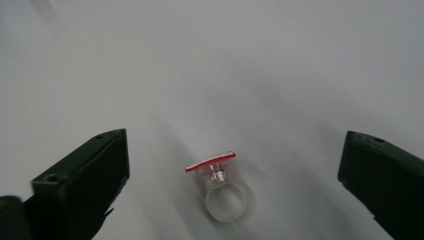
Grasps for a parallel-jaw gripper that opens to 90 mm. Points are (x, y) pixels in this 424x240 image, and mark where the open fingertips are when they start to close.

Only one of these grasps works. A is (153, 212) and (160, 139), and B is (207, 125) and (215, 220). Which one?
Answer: B

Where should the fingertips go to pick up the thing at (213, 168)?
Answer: [[207, 144], [215, 196]]

